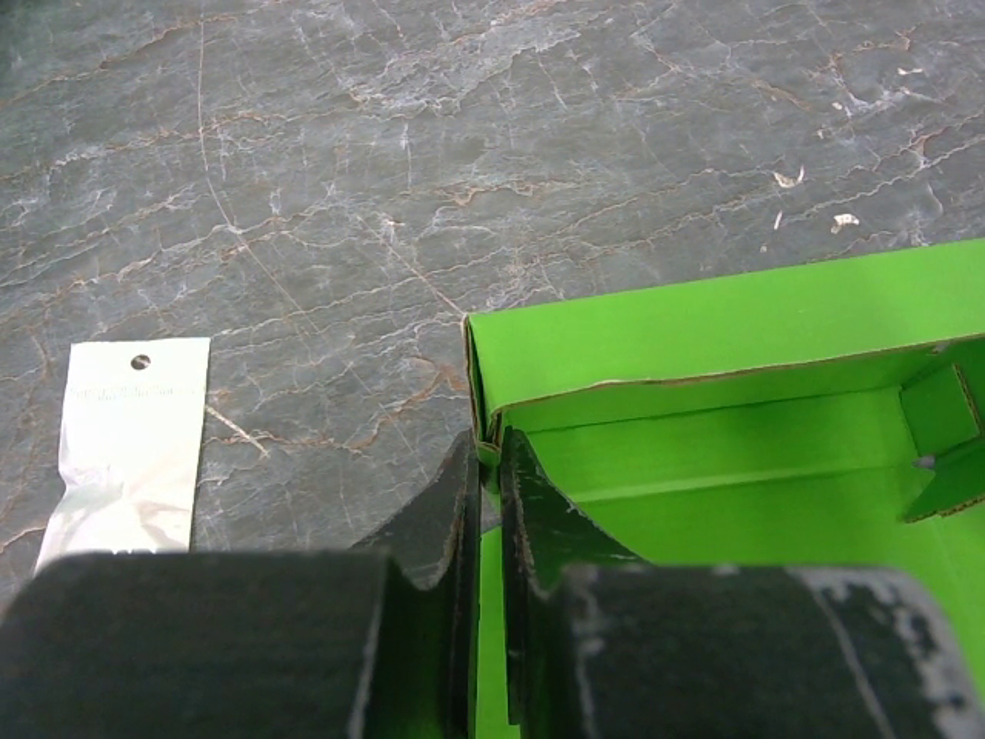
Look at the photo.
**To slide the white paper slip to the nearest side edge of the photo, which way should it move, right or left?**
left

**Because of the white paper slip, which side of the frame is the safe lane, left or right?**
right

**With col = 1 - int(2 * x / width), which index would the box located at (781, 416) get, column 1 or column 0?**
column 0

